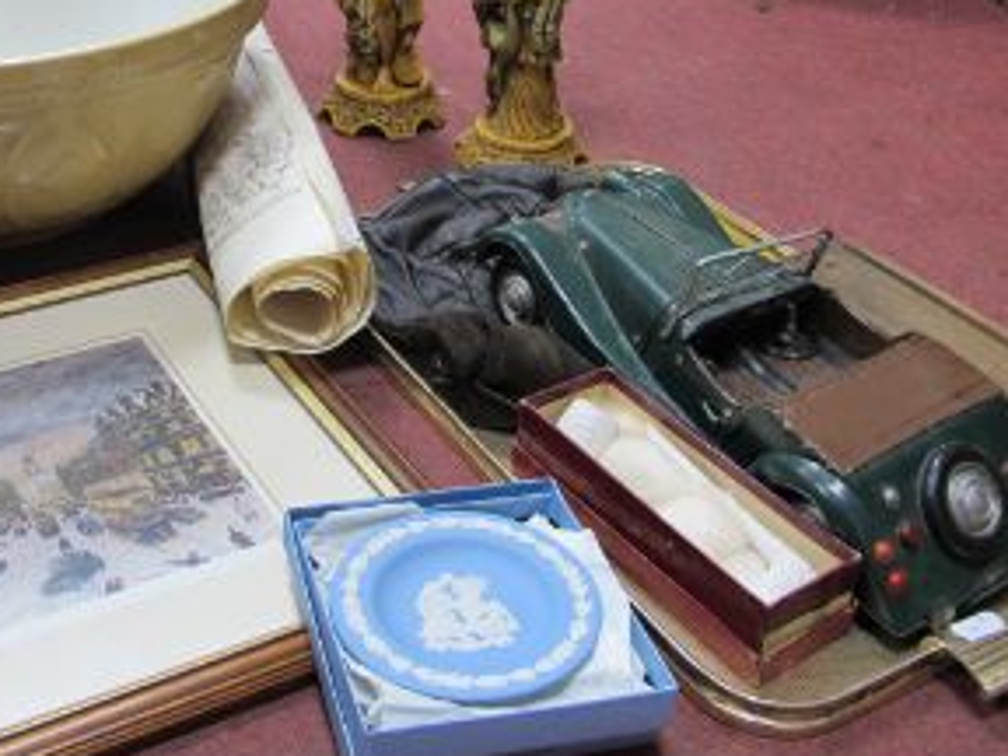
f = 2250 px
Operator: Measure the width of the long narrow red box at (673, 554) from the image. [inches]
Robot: About 2.6 inches.
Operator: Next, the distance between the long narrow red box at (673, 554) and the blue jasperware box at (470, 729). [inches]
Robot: About 5.4 inches.
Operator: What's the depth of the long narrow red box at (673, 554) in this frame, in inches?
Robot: About 38.6 inches.
